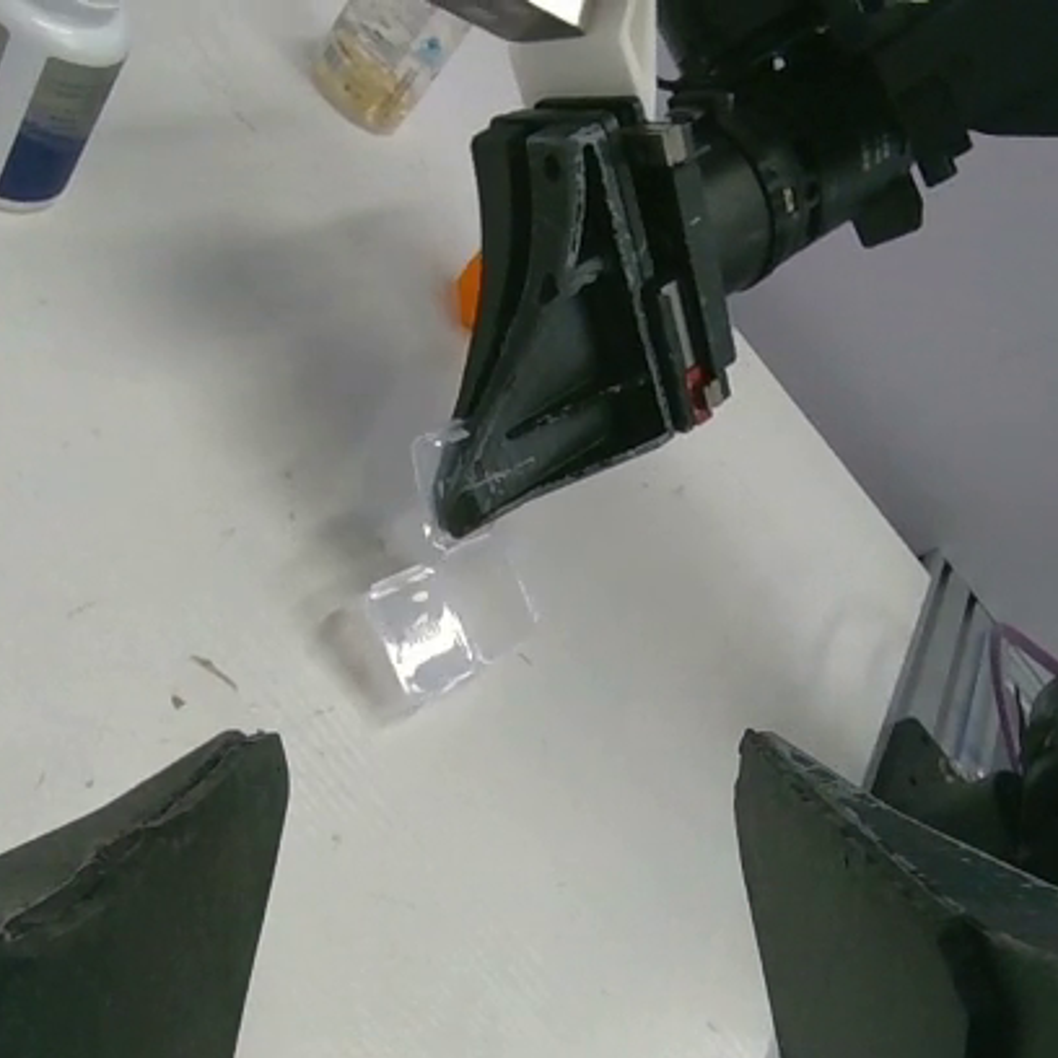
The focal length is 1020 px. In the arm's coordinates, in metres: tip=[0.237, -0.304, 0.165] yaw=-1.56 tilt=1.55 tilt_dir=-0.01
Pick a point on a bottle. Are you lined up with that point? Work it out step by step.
Bottle: pixel (11, 92)
Where the gripper would land if it went straight down: (132, 1007)
Offset right in the image ≈ -0.114 m
Offset up in the image ≈ 0.221 m
Image right, in the arm's axes = (cos(yaw), sin(yaw)) = (cos(-1.56), sin(-1.56)) = (0.011, -1.000)
Image up, in the arm's axes = (-sin(yaw), cos(yaw)) = (1.000, 0.011)
Move = offset right * image right + offset up * image up = -0.114 * (0.011, -1.000) + 0.221 * (1.000, 0.011) = (0.220, 0.116) m
Target = tip + move = (0.237, -0.304) + (0.220, 0.116) = (0.457, -0.188) m
Distance to move = sqrt(0.220^2 + 0.116^2) = 0.249 m
Lined up (within 0.02 m)? 0.249 >= 0.02, so no
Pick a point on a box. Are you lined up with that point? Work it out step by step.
Box: pixel (426, 636)
Where the gripper would land if it went straight down: (132, 1007)
Offset right in the image ≈ 0.067 m
Offset up in the image ≈ 0.138 m
Image right, in the arm's axes = (cos(yaw), sin(yaw)) = (cos(-1.56), sin(-1.56)) = (0.011, -1.000)
Image up, in the arm's axes = (-sin(yaw), cos(yaw)) = (1.000, 0.011)
Move = offset right * image right + offset up * image up = 0.067 * (0.011, -1.000) + 0.138 * (1.000, 0.011) = (0.139, -0.065) m
Target = tip + move = (0.237, -0.304) + (0.139, -0.065) = (0.376, -0.369) m
Distance to move = sqrt(0.139^2 + (-0.065)^2) = 0.153 m
Lined up (within 0.02 m)? 0.153 >= 0.02, so no
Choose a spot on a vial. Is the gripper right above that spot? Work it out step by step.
Vial: pixel (379, 58)
Where the gripper would land if it went straight down: (132, 1007)
Offset right in the image ≈ -0.007 m (measured parallel to the ground, though from here the point appears right of the landing spot)
Offset up in the image ≈ 0.411 m
Image right, in the arm's axes = (cos(yaw), sin(yaw)) = (cos(-1.56), sin(-1.56)) = (0.011, -1.000)
Image up, in the arm's axes = (-sin(yaw), cos(yaw)) = (1.000, 0.011)
Move = offset right * image right + offset up * image up = -0.007 * (0.011, -1.000) + 0.411 * (1.000, 0.011) = (0.411, 0.012) m
Target = tip + move = (0.237, -0.304) + (0.411, 0.012) = (0.648, -0.292) m
Distance to move = sqrt(0.411^2 + 0.012^2) = 0.411 m
Lined up (within 0.02 m)? 0.411 >= 0.02, so no
